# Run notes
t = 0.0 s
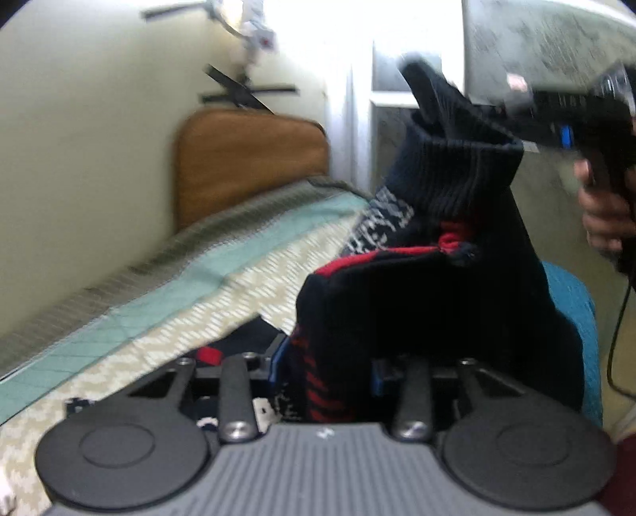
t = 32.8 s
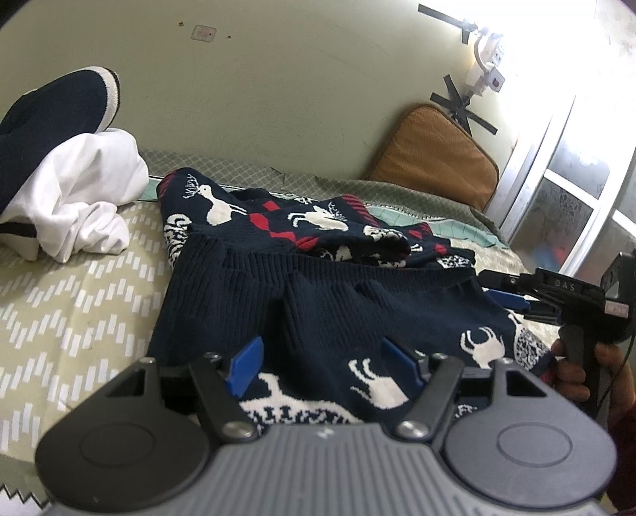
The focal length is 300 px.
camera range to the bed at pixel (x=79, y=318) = 13.2 cm
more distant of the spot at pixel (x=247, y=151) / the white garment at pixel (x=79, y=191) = the spot at pixel (x=247, y=151)
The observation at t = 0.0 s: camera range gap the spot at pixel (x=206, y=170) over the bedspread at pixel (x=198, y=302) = 12.6 cm
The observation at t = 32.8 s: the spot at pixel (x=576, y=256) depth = 49.2 cm
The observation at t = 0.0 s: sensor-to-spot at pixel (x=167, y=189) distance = 43.8 cm
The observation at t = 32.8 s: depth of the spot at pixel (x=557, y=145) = 55.1 cm
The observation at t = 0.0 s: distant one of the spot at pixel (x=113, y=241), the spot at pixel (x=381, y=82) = the spot at pixel (x=381, y=82)
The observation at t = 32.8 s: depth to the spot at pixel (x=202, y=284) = 15.2 cm
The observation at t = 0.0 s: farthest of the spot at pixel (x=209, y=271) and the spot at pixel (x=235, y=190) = the spot at pixel (x=235, y=190)
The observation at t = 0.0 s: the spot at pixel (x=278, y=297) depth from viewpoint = 34.5 cm
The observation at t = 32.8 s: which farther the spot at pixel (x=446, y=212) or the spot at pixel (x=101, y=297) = the spot at pixel (x=446, y=212)
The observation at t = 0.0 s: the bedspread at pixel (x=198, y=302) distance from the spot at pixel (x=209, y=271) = 7.1 cm
